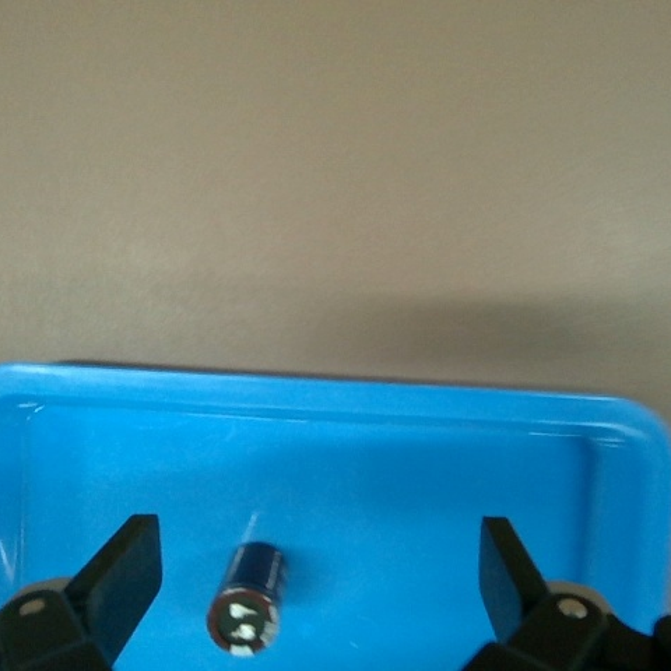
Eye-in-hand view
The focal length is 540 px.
**How much lateral travel brings the tool tip in line with the capacitor at (242, 618) (cm)? A rough figure will do.**
4 to the left

**whats the distance gripper tips -> the blue tray at (369, 478)
(Unit: cm) A rough figure will do.**
11

**How far in the gripper's pointing direction does the capacitor at (242, 618) lie beyond the fingertips (cm)? A rough figure will do.**
5

